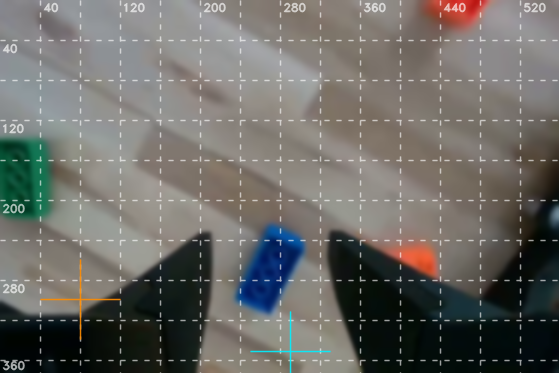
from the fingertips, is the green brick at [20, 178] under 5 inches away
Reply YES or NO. NO
